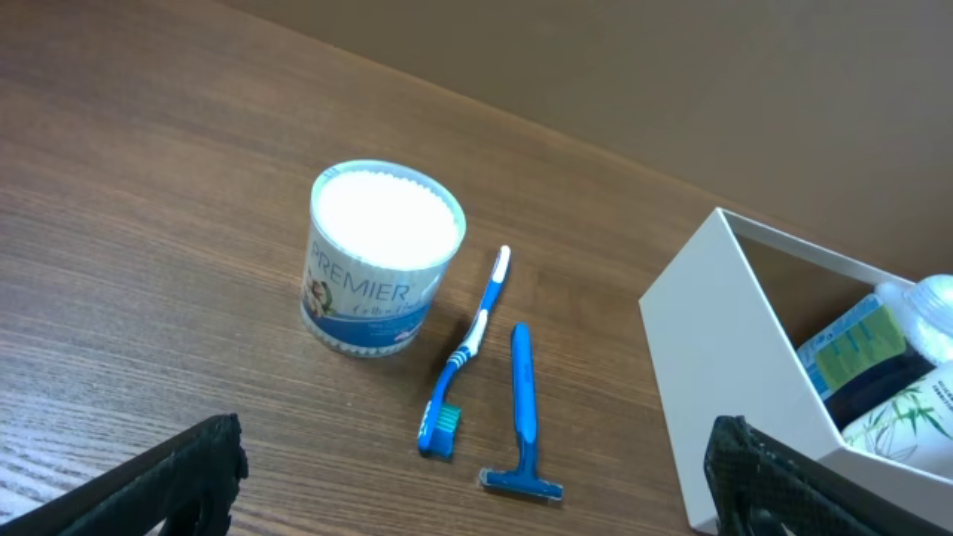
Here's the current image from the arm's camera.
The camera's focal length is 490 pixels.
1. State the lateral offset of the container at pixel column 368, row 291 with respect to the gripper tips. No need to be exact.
5 centimetres left
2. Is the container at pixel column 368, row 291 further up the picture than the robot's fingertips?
Yes
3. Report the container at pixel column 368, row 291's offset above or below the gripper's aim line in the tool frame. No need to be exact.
4 centimetres down
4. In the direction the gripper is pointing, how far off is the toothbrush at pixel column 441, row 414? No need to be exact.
About 12 centimetres
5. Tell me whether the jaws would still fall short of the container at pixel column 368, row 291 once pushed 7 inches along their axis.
No
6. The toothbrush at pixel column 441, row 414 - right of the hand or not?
No
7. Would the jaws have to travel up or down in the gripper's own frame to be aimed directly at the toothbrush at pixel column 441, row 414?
Down
